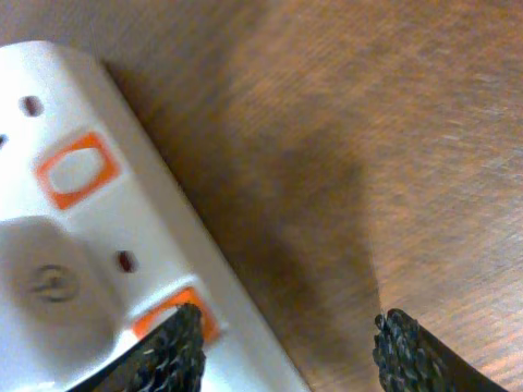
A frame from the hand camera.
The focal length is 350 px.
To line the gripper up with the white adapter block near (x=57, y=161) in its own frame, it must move 3.7 centimetres up.
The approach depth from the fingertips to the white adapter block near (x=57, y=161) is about 2.7 centimetres.
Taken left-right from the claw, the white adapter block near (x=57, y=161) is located 7.1 centimetres to the left.
